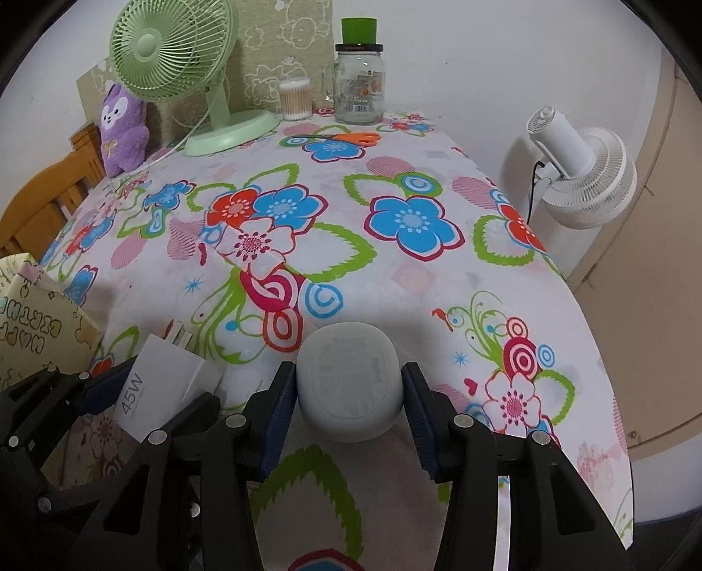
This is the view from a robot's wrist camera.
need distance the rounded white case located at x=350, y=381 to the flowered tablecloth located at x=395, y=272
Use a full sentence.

The actual distance between the rounded white case located at x=350, y=381 and the flowered tablecloth located at x=395, y=272 is close to 10 cm.

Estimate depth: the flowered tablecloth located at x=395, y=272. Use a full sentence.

The flowered tablecloth located at x=395, y=272 is at a depth of 18 cm.

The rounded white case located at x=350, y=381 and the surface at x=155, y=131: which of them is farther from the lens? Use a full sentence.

Measured from the camera, the farther of the rounded white case located at x=350, y=381 and the surface at x=155, y=131 is the surface at x=155, y=131.

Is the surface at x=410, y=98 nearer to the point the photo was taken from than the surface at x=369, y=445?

No

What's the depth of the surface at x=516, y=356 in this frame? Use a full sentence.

In camera coordinates, the surface at x=516, y=356 has a depth of 14 cm.

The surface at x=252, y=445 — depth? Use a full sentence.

Measured from the camera, the surface at x=252, y=445 is 7 cm away.

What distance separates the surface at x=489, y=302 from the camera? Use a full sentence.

The distance between the lens and the surface at x=489, y=302 is 16 cm.

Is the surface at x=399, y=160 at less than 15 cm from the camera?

No

